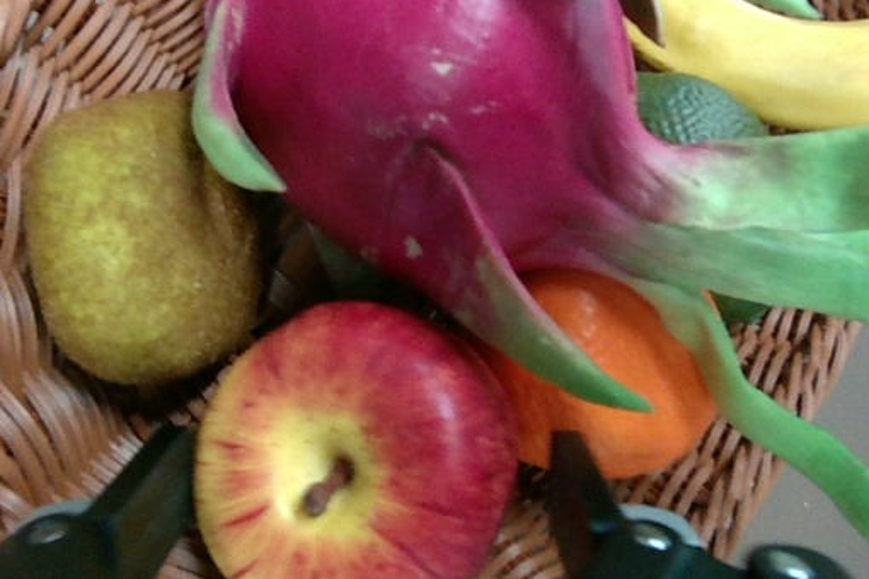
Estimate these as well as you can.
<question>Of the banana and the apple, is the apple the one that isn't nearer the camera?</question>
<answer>no</answer>
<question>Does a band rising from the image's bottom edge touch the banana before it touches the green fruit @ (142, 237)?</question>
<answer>no</answer>
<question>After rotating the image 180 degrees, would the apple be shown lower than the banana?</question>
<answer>no</answer>
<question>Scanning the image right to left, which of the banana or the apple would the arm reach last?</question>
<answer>the apple</answer>
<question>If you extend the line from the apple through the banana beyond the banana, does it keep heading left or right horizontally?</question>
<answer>right</answer>
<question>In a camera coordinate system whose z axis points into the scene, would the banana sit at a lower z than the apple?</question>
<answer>no</answer>
